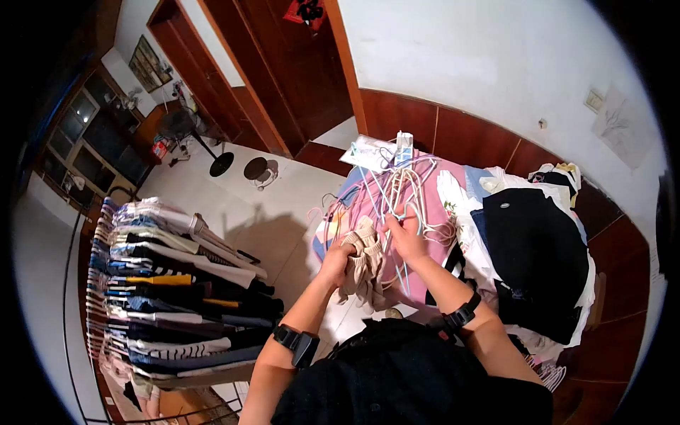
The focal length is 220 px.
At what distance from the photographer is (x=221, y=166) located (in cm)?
242.9

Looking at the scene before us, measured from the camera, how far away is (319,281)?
412mm

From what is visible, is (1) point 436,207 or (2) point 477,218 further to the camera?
(1) point 436,207

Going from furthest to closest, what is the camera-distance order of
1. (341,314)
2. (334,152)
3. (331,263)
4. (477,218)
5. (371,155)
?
(334,152), (341,314), (371,155), (477,218), (331,263)

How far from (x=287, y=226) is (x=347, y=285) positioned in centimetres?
148.2

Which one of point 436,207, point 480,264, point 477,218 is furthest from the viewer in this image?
point 436,207

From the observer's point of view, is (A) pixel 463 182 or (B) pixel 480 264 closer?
(B) pixel 480 264

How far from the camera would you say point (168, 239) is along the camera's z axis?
0.65 m

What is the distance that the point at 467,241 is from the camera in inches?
25.07

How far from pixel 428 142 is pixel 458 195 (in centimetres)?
42.7

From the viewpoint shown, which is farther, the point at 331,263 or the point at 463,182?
the point at 463,182

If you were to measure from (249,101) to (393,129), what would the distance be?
4.018 ft

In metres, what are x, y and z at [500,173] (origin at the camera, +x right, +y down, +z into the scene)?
(0.641, -0.212, 0.692)

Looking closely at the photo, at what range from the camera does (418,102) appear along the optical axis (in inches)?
32.91

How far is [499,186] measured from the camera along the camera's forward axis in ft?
2.13

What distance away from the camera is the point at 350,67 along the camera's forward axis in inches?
33.33

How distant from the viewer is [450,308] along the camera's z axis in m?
0.36

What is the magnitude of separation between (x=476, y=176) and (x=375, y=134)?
64.6 centimetres

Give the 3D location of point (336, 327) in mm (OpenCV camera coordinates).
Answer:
(-37, 679, 1336)

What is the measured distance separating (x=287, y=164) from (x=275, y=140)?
29.4 centimetres

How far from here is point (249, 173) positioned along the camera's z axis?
2.01 meters

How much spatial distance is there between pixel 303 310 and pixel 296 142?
2005mm

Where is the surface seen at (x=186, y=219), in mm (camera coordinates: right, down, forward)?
(-681, -26, 780)
